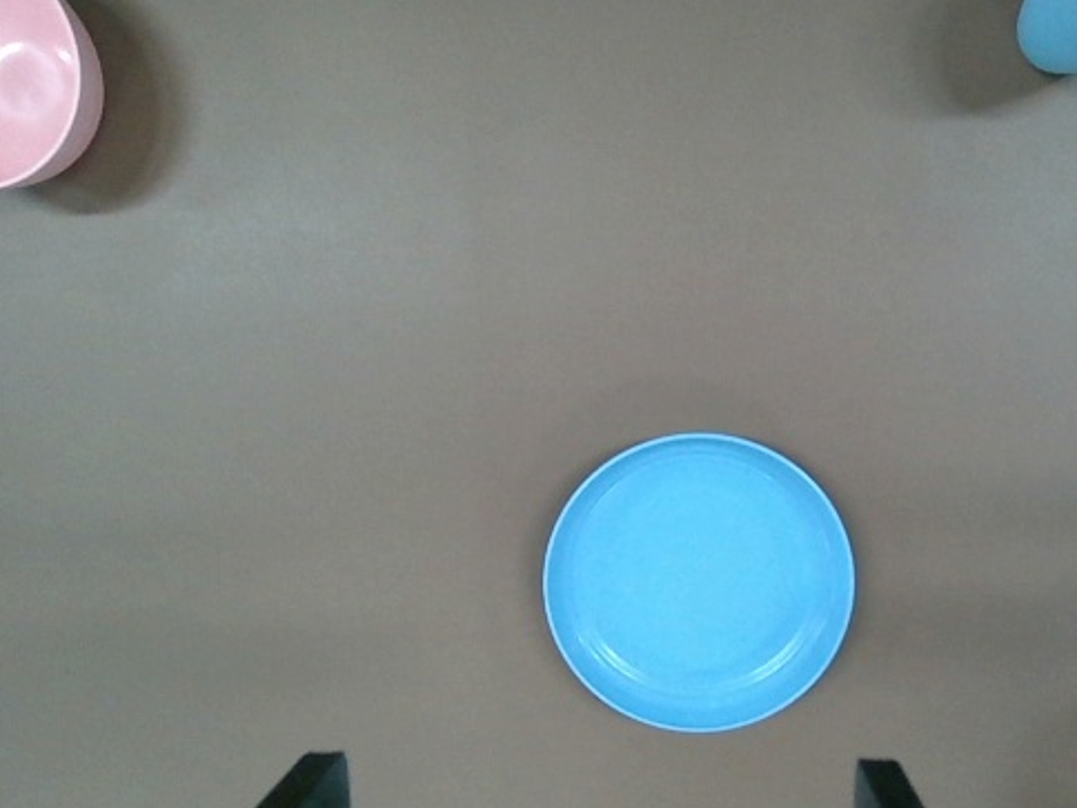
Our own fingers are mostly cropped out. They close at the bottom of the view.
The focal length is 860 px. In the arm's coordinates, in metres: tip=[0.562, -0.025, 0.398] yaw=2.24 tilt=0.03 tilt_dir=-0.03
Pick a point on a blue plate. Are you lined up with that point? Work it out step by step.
Blue plate: pixel (697, 575)
Going straight down, the gripper lands at: (657, 472)
Error right in the picture ≈ 0.026 m
Error up in the picture ≈ -0.069 m
Picture right, in the arm's axes = (cos(yaw), sin(yaw)) = (cos(2.24), sin(2.24)) = (-0.620, 0.784)
Picture up, in the arm's axes = (-sin(yaw), cos(yaw)) = (-0.784, -0.620)
Move = error right · picture right + error up · picture up = 0.026 · (-0.620, 0.784) + (-0.069) · (-0.784, -0.620) = (0.038, 0.063) m
New position = tip + move = (0.562, -0.025) + (0.038, 0.063) = (0.600, 0.038) m
Distance to move = √(0.038² + 0.063²) = 0.074 m
Lined up (within 0.02 m)? 0.074 ≥ 0.02, so no
